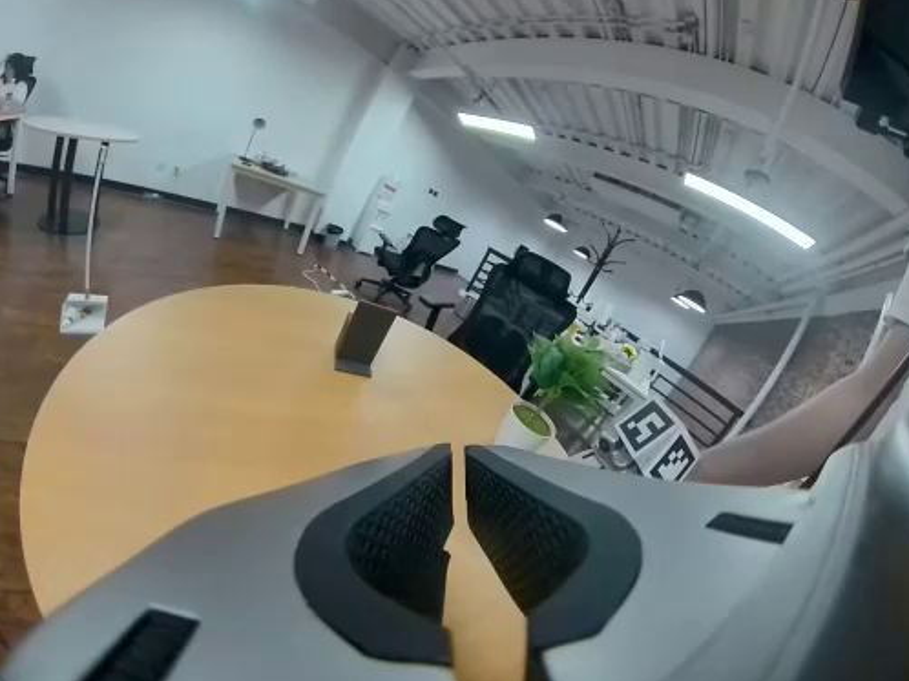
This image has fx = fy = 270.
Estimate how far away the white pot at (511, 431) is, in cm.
53.4
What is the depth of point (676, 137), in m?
2.202
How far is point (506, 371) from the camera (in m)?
1.422
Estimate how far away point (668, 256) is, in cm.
431.0
